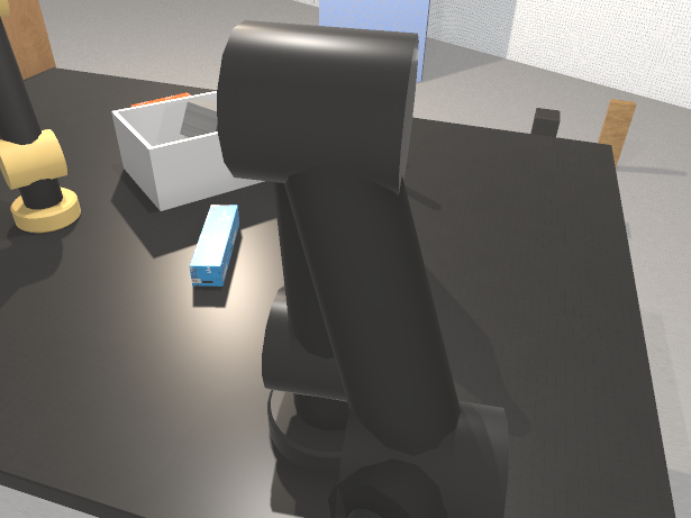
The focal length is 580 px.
Query: Checking: how far is the block near column 199, row 118 from the box near column 215, row 246, in inches?
Result: About 11.6 inches
Query: How far from the camera would you say the box near column 215, row 246 is, in inches?
Result: About 34.9 inches
Query: does the block near column 199, row 118 sit closer to the lens than the spot at pixel column 25, row 306 does
Result: No
Query: What depth does the camera see the spot at pixel column 154, row 201 at, in inches?
Result: About 41.4 inches
